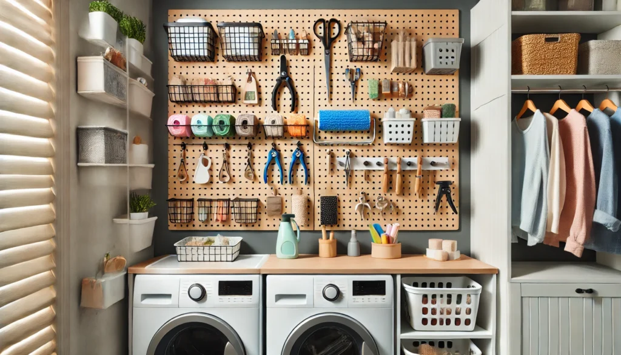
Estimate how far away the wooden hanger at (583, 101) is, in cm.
205.3
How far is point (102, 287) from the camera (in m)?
1.74
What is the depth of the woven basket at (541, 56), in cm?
202.0
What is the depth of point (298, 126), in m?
2.33
